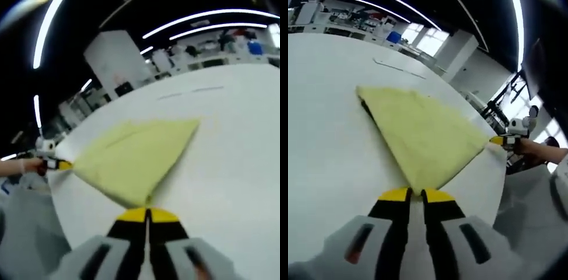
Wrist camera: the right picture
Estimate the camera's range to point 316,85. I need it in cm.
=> 13.0 centimeters or so.
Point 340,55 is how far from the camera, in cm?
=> Estimated at 25.2 centimeters.
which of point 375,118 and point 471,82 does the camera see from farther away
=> It would be point 471,82.
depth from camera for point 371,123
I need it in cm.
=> 16.2 centimeters or so.
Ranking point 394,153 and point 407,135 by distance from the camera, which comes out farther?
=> Point 407,135 is farther.
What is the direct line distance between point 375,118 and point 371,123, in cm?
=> Straight line: 1.1 centimeters.
